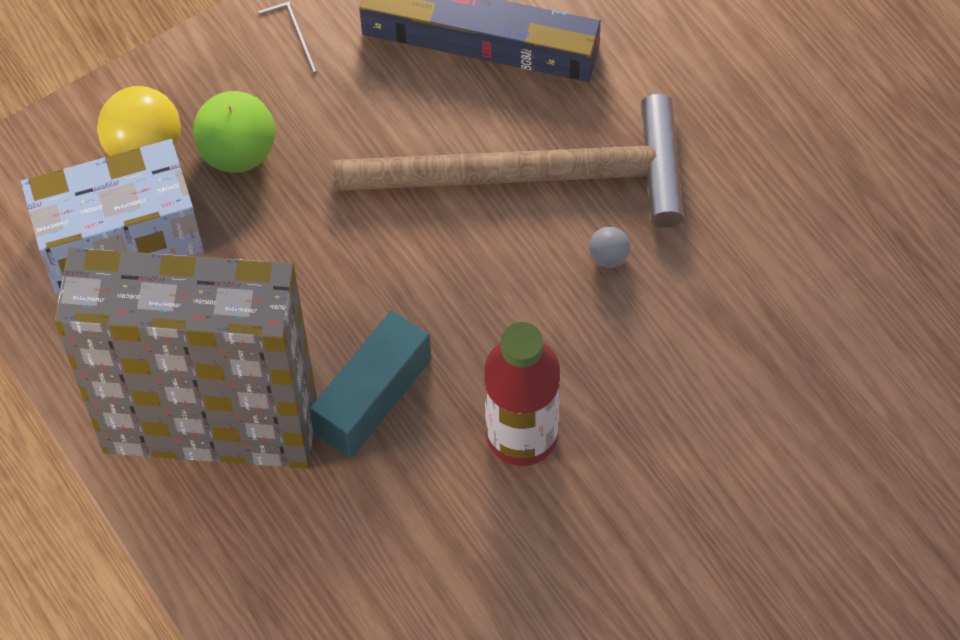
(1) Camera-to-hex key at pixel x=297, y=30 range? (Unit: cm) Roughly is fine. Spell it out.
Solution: Two hundred ten centimetres
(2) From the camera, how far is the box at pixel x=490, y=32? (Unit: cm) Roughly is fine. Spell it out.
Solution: Two hundred five centimetres
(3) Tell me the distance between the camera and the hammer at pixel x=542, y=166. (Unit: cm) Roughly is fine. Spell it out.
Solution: Two hundred one centimetres
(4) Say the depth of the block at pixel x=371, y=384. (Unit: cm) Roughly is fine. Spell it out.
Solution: One hundred ninety centimetres
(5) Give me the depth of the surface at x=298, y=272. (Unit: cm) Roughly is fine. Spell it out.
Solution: One hundred ninety-nine centimetres
